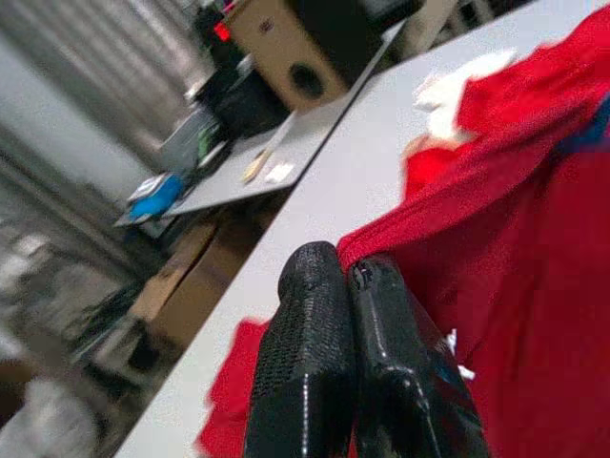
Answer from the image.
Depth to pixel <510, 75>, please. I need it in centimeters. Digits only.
48.5
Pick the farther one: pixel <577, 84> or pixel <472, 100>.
pixel <472, 100>
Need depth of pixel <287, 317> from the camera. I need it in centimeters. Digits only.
6.8
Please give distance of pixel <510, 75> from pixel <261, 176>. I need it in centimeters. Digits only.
64.3
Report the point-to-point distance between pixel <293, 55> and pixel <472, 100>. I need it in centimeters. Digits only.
62.8
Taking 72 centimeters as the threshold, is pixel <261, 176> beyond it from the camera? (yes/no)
Yes.
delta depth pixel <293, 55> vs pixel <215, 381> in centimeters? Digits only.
51.1
